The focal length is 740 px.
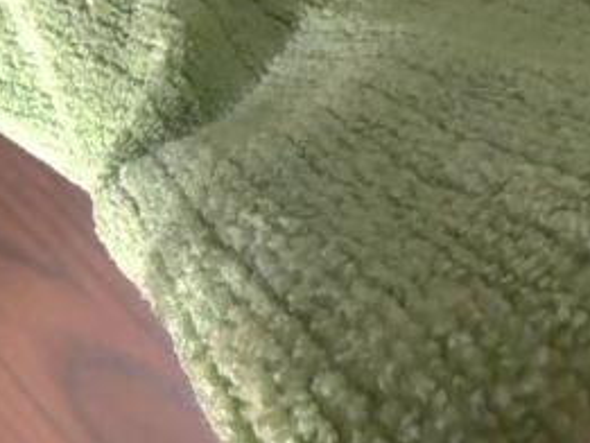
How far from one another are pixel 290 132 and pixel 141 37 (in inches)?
2.67

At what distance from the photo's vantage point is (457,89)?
11.3cm

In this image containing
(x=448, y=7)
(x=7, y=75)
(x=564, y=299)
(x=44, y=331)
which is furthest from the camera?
(x=44, y=331)

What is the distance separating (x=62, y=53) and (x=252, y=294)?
0.385 feet

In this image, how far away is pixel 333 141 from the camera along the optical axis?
11.3cm

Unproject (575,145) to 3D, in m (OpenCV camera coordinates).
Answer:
(0.037, -0.010, 0.095)

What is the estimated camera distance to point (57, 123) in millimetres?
196

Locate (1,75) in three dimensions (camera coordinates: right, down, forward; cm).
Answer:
(-8.4, -4.2, 21.1)

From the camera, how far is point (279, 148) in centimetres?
11.5

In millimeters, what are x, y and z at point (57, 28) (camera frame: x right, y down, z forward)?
(-59, -49, 184)

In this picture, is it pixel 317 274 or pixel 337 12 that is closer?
pixel 317 274

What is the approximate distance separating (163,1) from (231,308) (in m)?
0.100

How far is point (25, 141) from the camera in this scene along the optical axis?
0.702 feet

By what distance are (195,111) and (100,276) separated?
0.118 metres

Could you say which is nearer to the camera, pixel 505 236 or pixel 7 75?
pixel 505 236

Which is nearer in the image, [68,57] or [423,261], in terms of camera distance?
[423,261]

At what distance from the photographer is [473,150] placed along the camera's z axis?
102 millimetres

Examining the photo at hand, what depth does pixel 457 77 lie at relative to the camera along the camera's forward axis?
115mm

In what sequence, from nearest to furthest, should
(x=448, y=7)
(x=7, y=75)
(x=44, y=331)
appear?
1. (x=448, y=7)
2. (x=7, y=75)
3. (x=44, y=331)

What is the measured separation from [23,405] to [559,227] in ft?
0.937

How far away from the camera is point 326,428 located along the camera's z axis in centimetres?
7.7

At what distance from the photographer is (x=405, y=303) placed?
0.086 metres

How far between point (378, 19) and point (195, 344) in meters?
0.083
